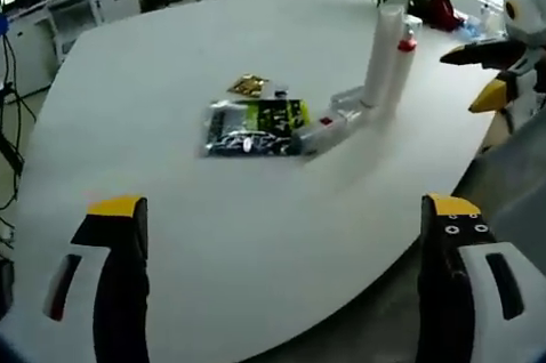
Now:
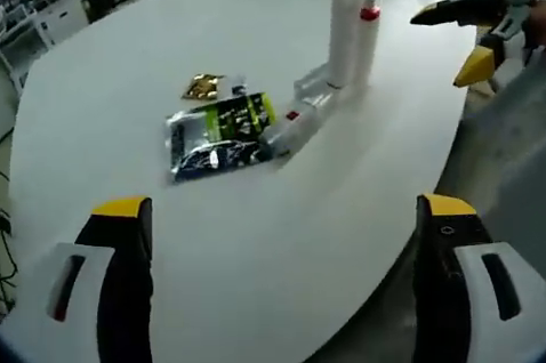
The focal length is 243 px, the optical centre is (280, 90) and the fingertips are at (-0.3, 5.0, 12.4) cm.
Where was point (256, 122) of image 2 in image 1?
[291, 122]
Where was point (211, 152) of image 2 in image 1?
[246, 138]
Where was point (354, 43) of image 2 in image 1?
[389, 69]
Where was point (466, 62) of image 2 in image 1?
[482, 92]
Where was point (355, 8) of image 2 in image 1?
[394, 39]
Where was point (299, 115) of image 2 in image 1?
[331, 122]
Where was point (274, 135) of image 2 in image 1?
[307, 133]
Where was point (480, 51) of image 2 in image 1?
[495, 83]
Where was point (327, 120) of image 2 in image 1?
[355, 132]
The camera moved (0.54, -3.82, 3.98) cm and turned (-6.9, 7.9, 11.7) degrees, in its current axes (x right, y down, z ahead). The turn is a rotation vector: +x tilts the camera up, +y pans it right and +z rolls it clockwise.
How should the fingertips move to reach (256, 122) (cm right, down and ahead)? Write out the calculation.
In image 1: (291, 122)
Lens distortion: small
With the camera's turn undone = (291, 122) rotated by (6.9, -7.9, -11.7) degrees = (261, 93)
Disparity in y = 93 - 122 = -29 px
Pixels from centre = 93 - 90 = 3 px
Depth = (focal length · move down - pixels from centre · move ahead) / disparity = (243 · (-3.82) - 3 · 3.98) / (-29) = (-928.26 - 11.94) / (-29) = -940.2 / (-29) = 32.4 cm
Right of the camera = (x - centre x) · depth / focal length = (256 - 280) · 32.4 / 243 = -3.2 cm
Down from the camera = (y - centre y) · depth / focal length = (122 - 90) · 32.4 / 243 = 4.3 cm
Offset = (right, down, depth) - fingertips = (-3.2, 4.3, 32.4) - (-0.3, 5.0, 12.4) = (-2.9, -0.7, 20.0) cm
Would closing now pinch that exact spot? no
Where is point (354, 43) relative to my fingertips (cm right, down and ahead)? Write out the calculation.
In image 1: (389, 69)
Lens distortion: too large to triangulate
Depth ≈ 30.0 cm
Right of the camera ≈ 9.7 cm
Down from the camera ≈ -6.0 cm
Offset = (right, down, depth) - fingertips = (9.7, -6.0, 30.0) - (-0.3, 5.0, 12.4) = (10.0, -11.0, 17.6) cm
Would closing now pinch that exact spot? no
